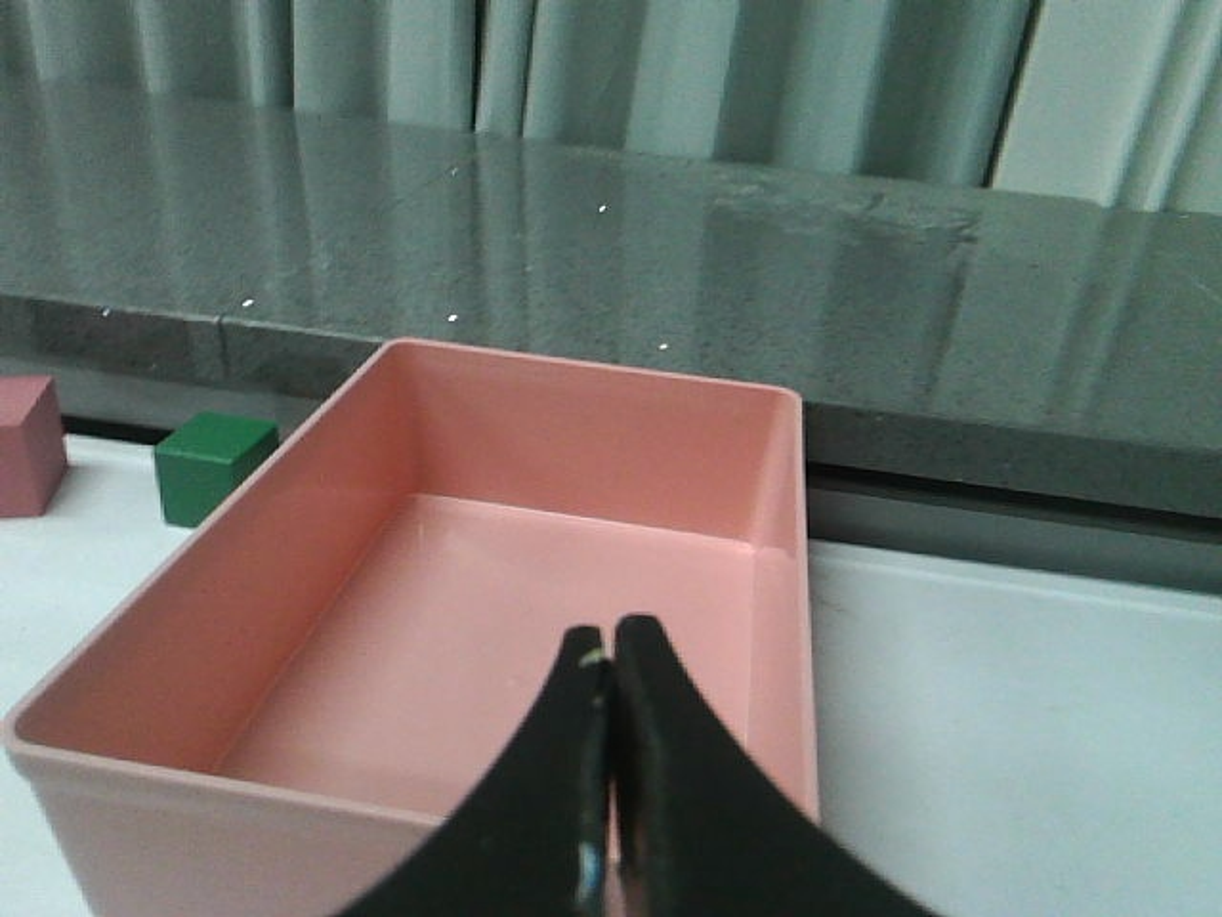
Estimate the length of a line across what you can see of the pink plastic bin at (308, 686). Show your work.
Real size: about 25.2 cm
Edge pixels: (87, 640), (806, 607)
Size in pixels = sqrt((806 - 87)^2 + (640 - 607)^2) = 720 px
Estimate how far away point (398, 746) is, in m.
0.41
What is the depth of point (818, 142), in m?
1.10
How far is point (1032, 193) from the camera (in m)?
1.05
